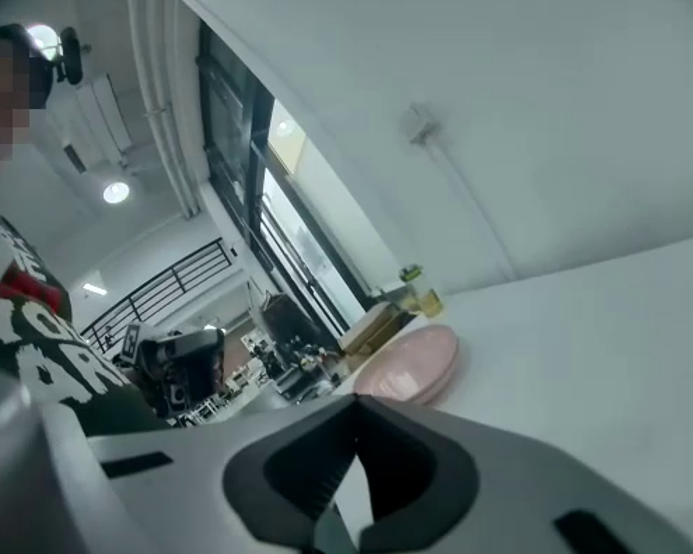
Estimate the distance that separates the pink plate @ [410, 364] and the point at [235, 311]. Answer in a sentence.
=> Measured point to point, the pink plate @ [410, 364] and the point at [235, 311] are 582 cm apart.
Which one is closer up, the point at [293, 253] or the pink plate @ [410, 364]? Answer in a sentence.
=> Depth-wise, of the point at [293, 253] and the pink plate @ [410, 364], the nearer is the pink plate @ [410, 364].
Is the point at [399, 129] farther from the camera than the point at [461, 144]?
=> yes
